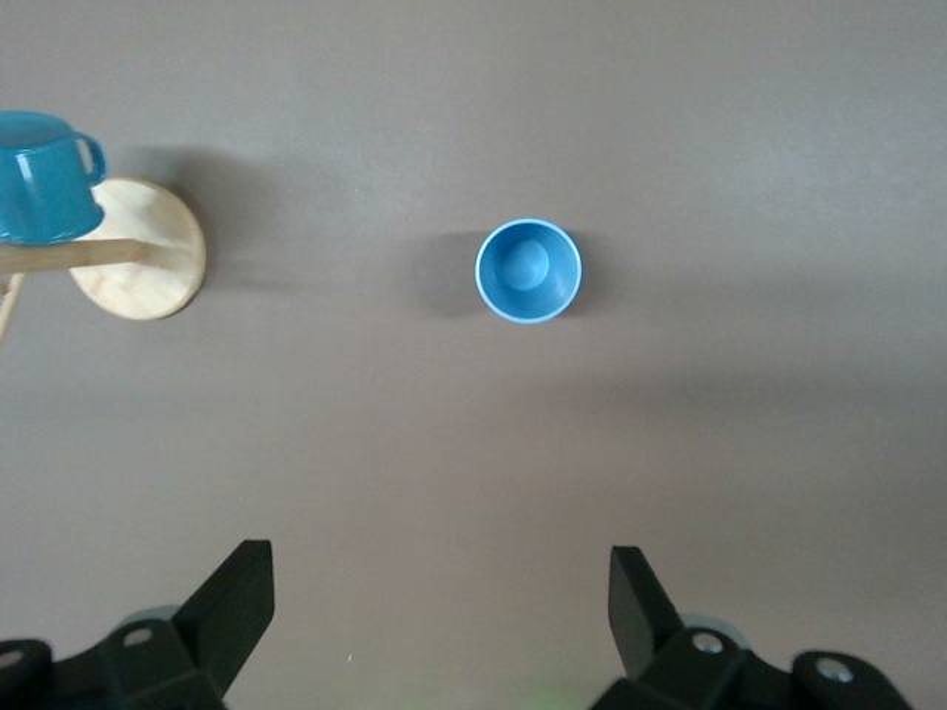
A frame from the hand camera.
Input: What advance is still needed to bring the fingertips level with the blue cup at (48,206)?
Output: 246 millimetres
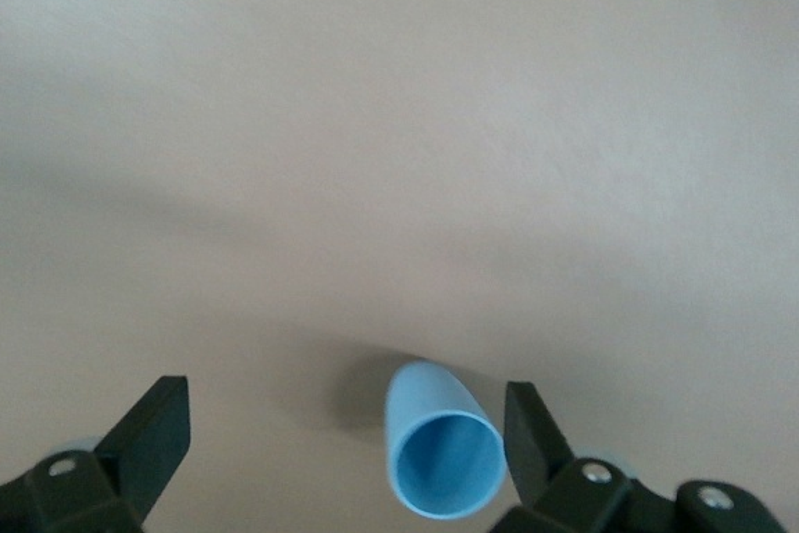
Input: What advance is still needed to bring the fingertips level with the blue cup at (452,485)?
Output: 197 millimetres
